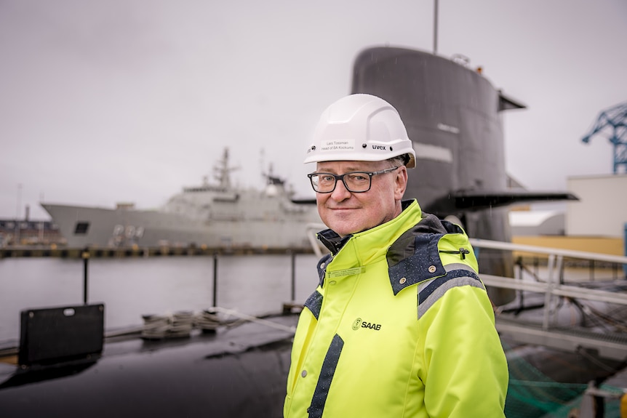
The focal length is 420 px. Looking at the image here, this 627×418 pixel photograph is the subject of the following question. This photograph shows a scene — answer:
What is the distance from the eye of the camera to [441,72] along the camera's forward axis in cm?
557

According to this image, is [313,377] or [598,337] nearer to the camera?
[313,377]

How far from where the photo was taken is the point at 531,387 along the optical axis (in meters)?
5.62

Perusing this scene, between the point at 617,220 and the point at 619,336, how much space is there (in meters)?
24.1

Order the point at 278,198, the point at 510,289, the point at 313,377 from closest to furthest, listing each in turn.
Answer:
the point at 313,377, the point at 510,289, the point at 278,198

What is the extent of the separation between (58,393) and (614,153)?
4110cm

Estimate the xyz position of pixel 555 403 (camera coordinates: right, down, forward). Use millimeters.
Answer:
(3210, 2587, 5633)

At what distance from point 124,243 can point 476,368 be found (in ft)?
134

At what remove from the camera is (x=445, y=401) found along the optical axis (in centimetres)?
106

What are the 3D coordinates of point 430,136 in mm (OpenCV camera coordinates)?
(1500, -934, 5453)

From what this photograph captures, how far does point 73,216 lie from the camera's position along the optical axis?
119 feet

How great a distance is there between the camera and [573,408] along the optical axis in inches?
197

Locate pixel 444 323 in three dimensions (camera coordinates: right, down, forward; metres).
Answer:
(0.34, 0.30, 1.09)

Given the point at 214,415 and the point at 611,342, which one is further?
the point at 611,342

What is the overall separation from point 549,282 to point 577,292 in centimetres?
30

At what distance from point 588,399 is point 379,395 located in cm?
439

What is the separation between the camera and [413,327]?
45.6 inches

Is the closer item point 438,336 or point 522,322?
point 438,336

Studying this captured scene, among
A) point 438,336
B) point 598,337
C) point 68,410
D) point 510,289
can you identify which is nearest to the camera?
point 438,336

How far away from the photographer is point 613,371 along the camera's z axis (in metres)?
5.79

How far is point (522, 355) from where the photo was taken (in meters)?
6.05

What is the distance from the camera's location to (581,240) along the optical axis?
86.0 ft

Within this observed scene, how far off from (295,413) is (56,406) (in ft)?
9.21
